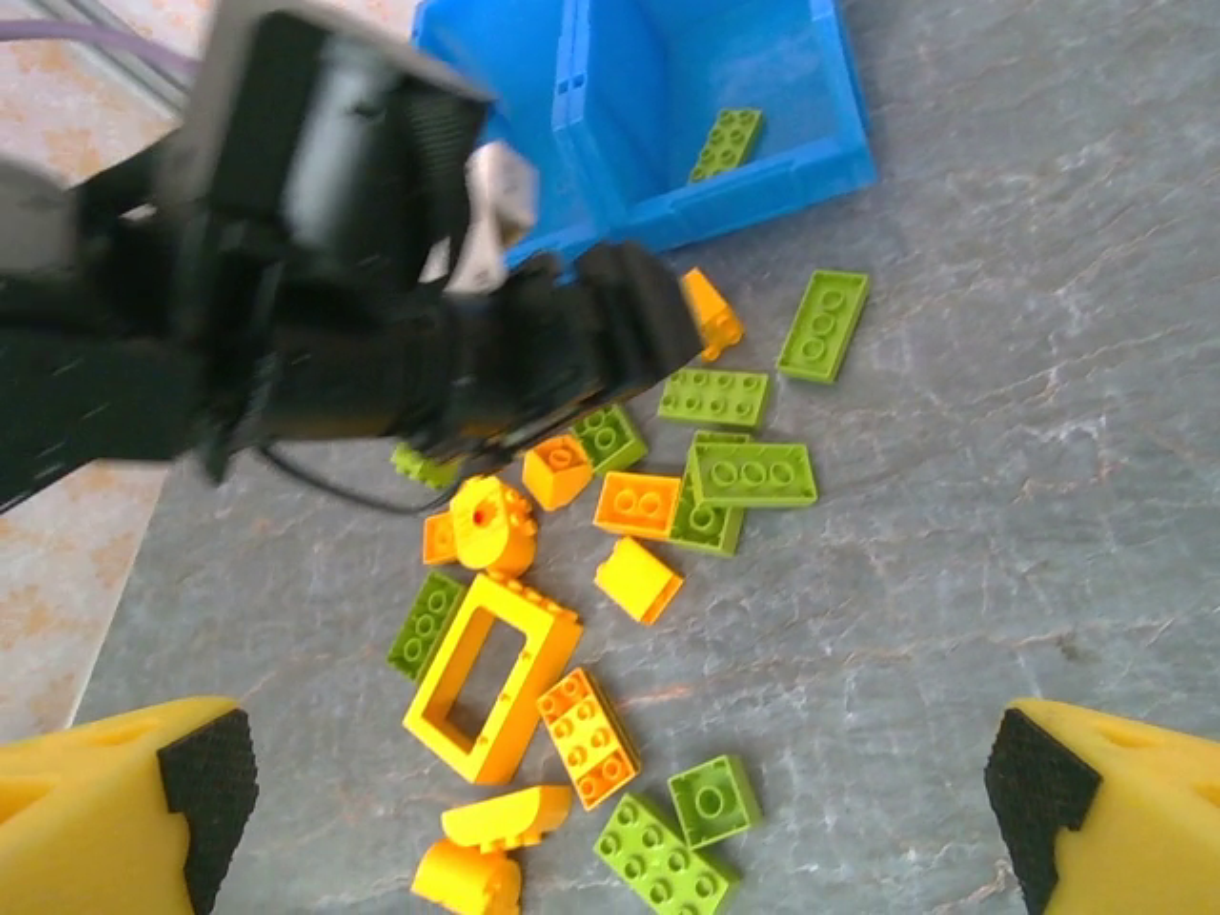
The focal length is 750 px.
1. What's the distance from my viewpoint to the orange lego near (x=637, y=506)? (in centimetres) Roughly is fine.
42 centimetres.
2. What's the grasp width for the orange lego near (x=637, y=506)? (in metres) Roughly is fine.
0.05 metres.
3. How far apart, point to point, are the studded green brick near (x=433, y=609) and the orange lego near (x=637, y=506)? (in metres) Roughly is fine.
0.15 metres.
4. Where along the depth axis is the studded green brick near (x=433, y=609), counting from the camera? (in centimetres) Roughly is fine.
46 centimetres.
